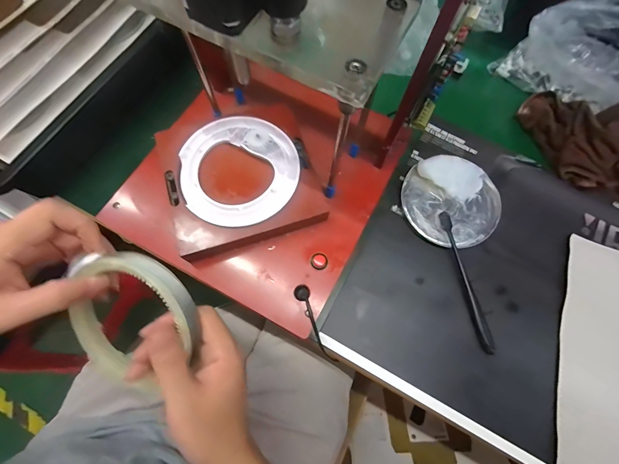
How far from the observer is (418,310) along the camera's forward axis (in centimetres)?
36.8

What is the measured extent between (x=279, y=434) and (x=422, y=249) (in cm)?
32.0

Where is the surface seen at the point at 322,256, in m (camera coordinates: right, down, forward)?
(0.014, 0.028, 0.336)

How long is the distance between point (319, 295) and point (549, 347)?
0.919ft

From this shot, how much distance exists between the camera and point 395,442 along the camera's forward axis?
2.635ft

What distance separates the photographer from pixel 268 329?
1.581ft

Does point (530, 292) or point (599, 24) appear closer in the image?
point (530, 292)

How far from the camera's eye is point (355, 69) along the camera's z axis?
186 mm

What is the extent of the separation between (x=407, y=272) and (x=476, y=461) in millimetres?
678

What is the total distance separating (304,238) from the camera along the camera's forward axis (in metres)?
0.341

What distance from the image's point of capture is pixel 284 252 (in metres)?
0.337

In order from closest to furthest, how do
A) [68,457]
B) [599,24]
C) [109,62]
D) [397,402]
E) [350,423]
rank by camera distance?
[68,457]
[109,62]
[599,24]
[350,423]
[397,402]

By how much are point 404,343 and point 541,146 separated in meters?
0.369

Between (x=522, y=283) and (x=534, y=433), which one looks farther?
(x=522, y=283)

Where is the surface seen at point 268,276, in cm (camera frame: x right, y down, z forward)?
(-4.5, 5.0, 32.9)

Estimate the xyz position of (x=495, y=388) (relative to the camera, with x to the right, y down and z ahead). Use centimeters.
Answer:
(20.5, 17.3, 32.8)

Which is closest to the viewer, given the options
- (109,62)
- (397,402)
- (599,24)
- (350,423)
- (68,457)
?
(68,457)

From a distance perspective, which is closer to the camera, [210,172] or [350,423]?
[210,172]

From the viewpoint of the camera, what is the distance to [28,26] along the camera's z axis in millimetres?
310

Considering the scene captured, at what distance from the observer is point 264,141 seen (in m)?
0.335

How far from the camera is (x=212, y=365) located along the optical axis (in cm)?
24.1

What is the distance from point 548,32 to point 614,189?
0.830ft

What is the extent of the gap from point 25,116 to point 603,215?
739 millimetres
